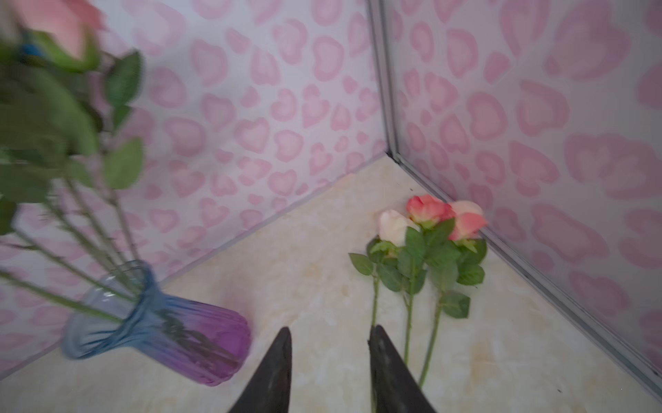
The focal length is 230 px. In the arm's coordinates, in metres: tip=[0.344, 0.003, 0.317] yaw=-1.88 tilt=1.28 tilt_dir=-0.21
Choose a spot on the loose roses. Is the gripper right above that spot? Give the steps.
Loose roses: pixel (428, 211)
Spot straight below the gripper: below the image
Gap right in the image ≈ 0.105 m
Gap up in the image ≈ 0.242 m
Image right, in the arm's axes = (cos(yaw), sin(yaw)) = (cos(-1.88), sin(-1.88)) = (-0.304, -0.953)
Image up, in the arm's axes = (-sin(yaw), cos(yaw)) = (0.953, -0.304)
Move = gap right · image right + gap up · image up = 0.105 · (-0.304, -0.953) + 0.242 · (0.953, -0.304) = (0.199, -0.174) m
New position = tip + move = (0.344, 0.003) + (0.199, -0.174) = (0.543, -0.171) m
Length of the move = √(0.199² + (-0.174)²) = 0.264 m
Lined up (within 0.02 m)? 0.264 ≥ 0.02, so no
